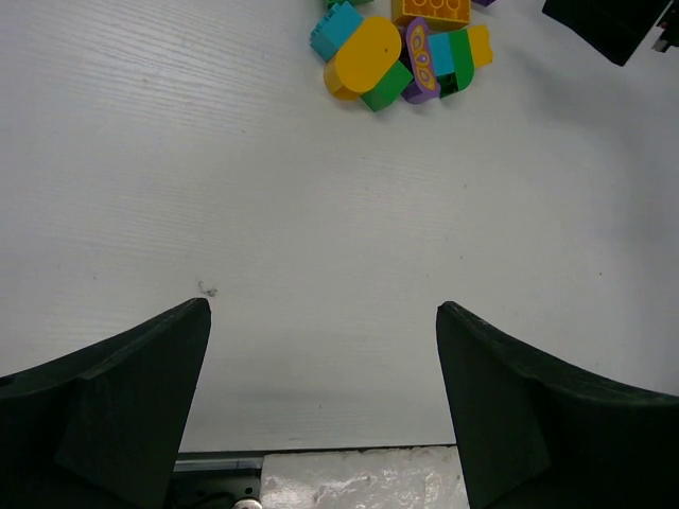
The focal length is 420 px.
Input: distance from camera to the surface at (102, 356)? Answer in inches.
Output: around 3.6 in
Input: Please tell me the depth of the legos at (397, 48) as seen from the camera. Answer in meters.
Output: around 0.320 m
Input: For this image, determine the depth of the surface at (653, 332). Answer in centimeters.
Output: around 49.9 cm
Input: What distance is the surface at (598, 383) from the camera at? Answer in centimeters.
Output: around 7.7 cm
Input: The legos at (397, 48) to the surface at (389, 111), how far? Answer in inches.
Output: around 2.1 in
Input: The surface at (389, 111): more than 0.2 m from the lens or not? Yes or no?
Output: yes
